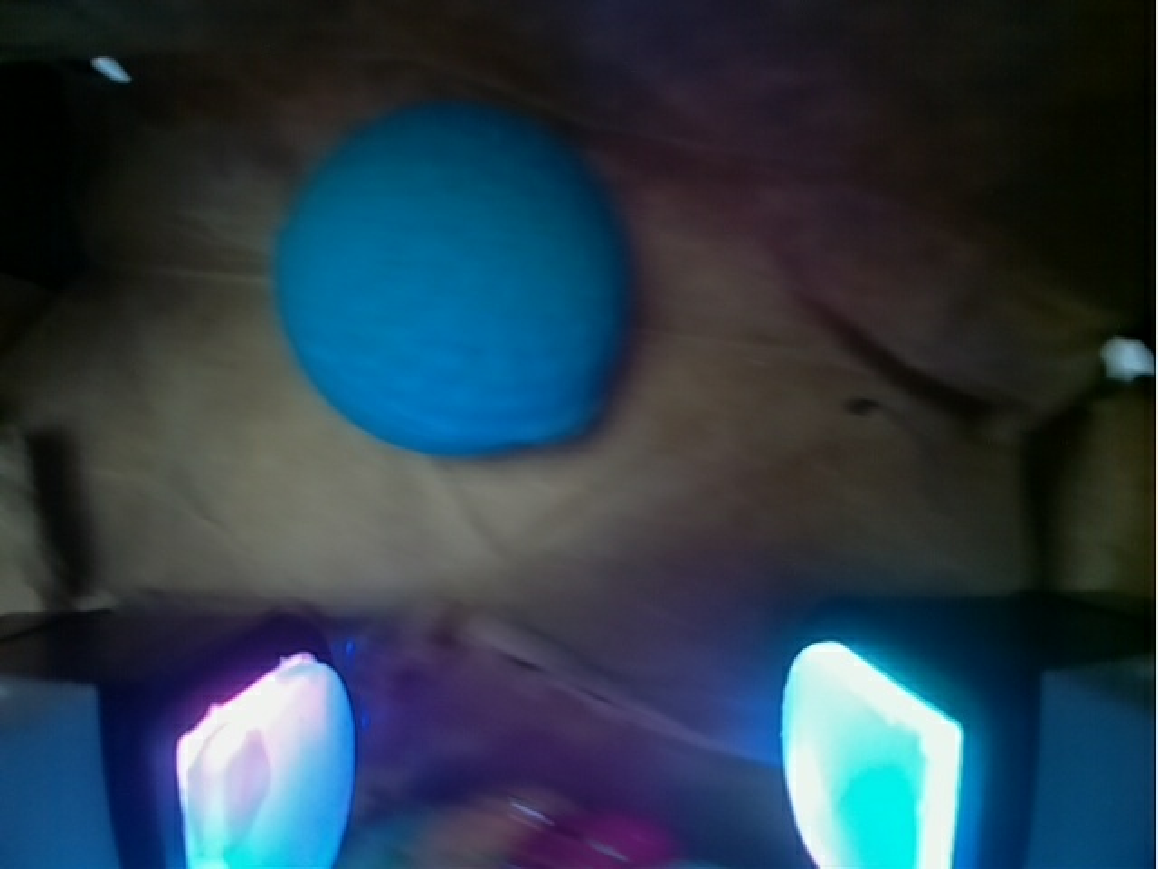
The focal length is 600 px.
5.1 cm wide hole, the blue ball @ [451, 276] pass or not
Yep.
